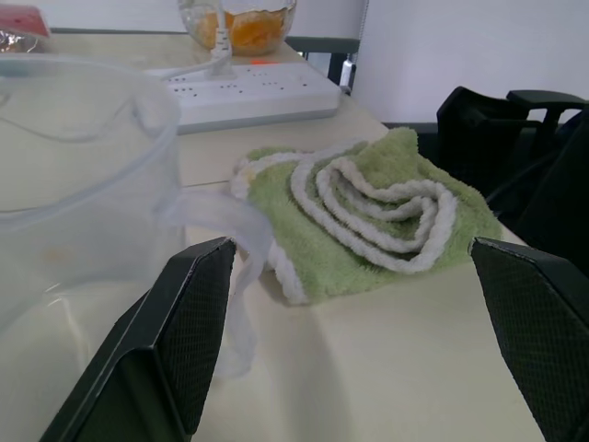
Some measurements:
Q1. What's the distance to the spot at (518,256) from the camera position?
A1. Estimated at 76 mm.

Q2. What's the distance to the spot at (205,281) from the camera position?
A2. Estimated at 76 mm.

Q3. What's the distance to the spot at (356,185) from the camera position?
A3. Estimated at 213 mm.

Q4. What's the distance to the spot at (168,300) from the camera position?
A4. Estimated at 64 mm.

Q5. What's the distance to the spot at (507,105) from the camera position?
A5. Estimated at 741 mm.

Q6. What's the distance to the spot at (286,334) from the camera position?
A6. Estimated at 159 mm.

